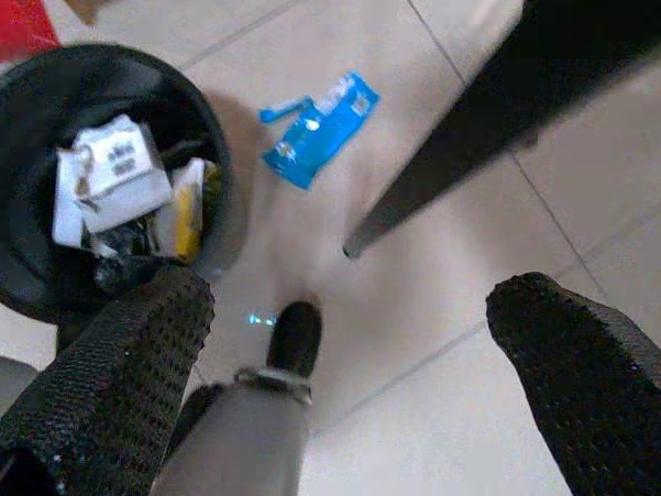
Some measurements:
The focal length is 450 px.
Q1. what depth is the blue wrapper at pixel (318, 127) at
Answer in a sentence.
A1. I'd say 0.616 meters.

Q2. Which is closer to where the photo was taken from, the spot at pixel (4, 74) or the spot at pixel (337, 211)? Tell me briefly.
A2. The spot at pixel (4, 74), by the look of it.

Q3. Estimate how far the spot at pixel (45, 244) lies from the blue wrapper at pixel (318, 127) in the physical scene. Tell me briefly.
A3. ~0.364 meters

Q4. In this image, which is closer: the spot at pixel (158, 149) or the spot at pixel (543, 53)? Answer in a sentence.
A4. It looks like the spot at pixel (543, 53) is nearer.

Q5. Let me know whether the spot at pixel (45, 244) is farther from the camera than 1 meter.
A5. no

